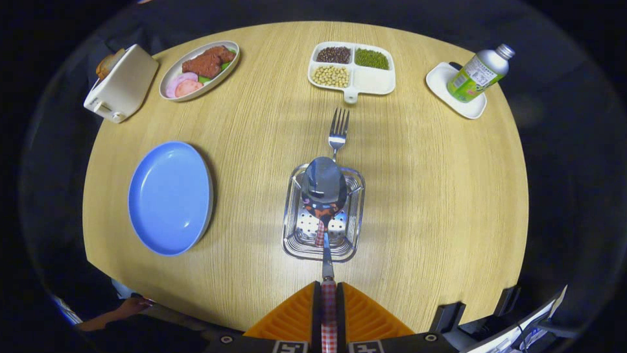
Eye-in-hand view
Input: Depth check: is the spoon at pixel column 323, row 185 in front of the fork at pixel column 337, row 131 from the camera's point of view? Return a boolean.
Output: true
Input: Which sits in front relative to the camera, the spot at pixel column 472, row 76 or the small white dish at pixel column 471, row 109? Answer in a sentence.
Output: The spot at pixel column 472, row 76 is closer.
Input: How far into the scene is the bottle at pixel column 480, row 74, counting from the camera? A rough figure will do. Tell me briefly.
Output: About 0.23 meters.
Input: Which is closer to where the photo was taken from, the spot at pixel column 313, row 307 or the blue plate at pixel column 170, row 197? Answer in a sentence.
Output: The spot at pixel column 313, row 307 sits closer.
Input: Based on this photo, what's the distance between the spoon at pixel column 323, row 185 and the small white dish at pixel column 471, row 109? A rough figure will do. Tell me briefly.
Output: Best guess: 0.38 meters.
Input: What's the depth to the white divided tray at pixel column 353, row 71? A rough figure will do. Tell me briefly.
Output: 0.34 meters.
